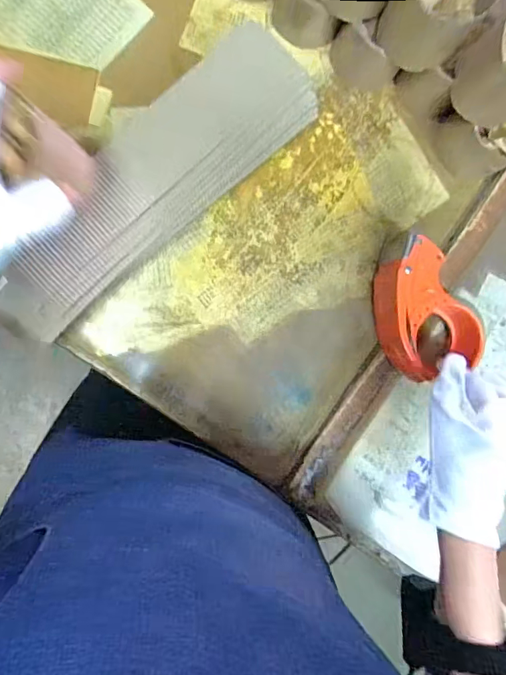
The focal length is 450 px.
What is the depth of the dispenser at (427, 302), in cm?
48.0
